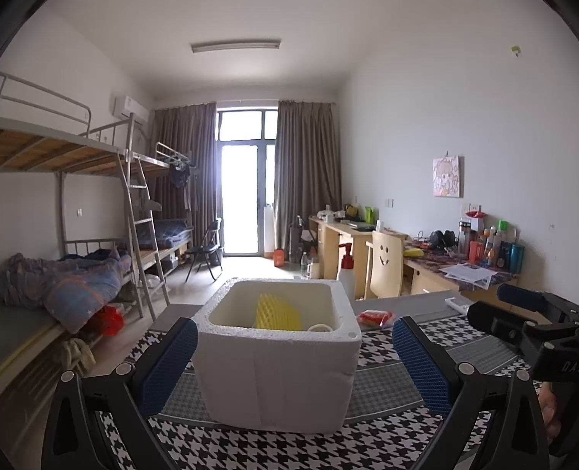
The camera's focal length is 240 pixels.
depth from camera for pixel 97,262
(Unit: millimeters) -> 1220 mm
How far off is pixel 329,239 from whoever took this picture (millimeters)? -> 2779 mm
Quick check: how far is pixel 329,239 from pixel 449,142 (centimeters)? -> 175.6 cm
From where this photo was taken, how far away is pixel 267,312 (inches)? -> 11.5 in
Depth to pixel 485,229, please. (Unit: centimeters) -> 104.5 cm
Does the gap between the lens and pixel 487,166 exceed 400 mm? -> Yes
